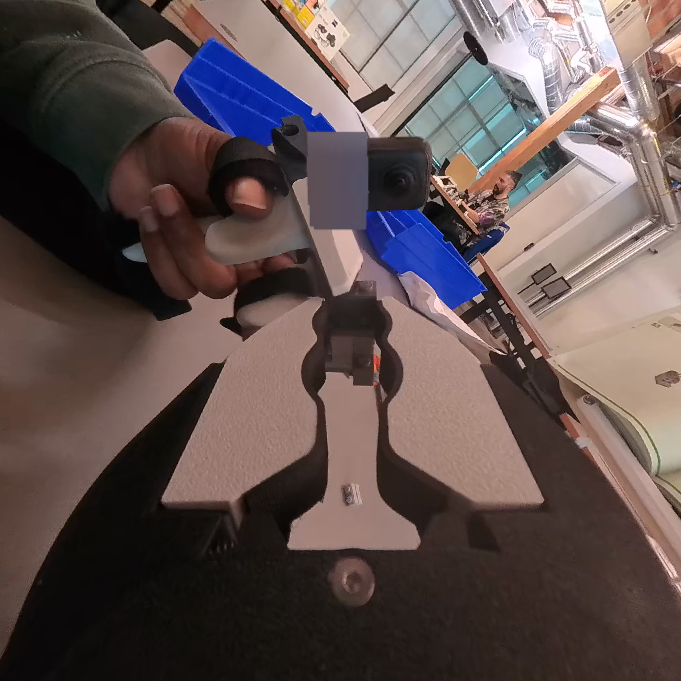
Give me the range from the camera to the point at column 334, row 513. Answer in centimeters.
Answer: 28.0 cm.
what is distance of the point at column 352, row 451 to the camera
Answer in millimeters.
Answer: 335 mm.
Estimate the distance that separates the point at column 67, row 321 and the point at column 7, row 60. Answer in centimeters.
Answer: 15.5 cm.
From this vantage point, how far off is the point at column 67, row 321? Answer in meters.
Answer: 0.218 m.
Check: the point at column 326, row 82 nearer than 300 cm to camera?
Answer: Yes.
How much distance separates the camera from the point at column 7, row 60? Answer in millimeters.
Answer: 212 mm.
